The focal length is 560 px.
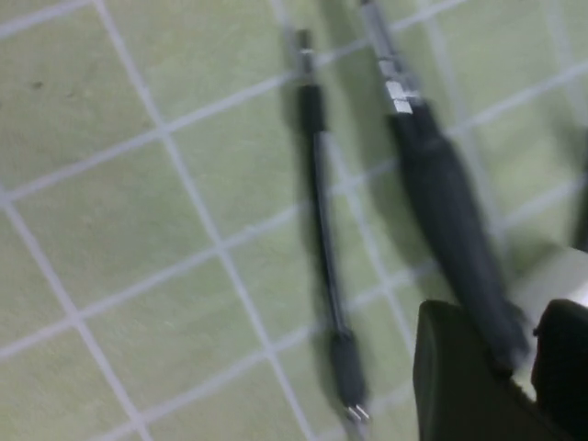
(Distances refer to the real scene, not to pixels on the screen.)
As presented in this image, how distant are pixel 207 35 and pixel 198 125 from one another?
26 millimetres

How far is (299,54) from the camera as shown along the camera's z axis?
6.90 inches

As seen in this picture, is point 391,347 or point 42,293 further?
point 391,347

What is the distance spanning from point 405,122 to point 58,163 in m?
0.105

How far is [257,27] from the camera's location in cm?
17.0

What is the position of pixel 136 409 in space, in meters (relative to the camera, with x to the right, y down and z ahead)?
(-0.049, 0.056, 0.179)

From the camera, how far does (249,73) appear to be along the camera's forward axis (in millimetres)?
172

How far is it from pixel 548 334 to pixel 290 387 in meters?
0.102

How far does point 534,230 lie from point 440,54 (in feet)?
0.248

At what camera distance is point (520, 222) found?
0.209 meters

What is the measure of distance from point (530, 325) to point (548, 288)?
0.051ft

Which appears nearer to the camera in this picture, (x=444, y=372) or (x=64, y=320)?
(x=444, y=372)

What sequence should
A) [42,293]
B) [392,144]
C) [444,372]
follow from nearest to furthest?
[444,372], [42,293], [392,144]

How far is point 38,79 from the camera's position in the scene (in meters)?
0.155

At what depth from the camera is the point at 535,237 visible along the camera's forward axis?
0.212m

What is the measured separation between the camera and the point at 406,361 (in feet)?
0.672

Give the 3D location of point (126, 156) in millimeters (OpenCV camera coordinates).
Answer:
(-48, -23, 165)

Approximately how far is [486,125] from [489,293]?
0.195ft

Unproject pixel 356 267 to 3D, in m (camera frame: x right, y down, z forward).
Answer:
(0.023, 0.012, 0.193)

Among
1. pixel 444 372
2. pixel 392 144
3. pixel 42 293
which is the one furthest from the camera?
pixel 392 144

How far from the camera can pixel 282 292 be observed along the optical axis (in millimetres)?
186

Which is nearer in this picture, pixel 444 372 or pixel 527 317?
pixel 444 372

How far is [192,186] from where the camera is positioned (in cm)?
17.2
